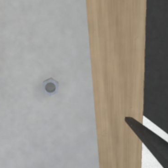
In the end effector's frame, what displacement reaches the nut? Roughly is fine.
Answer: Left: 0.01 metres, then up: 0.02 metres, then forward: 0.01 metres.
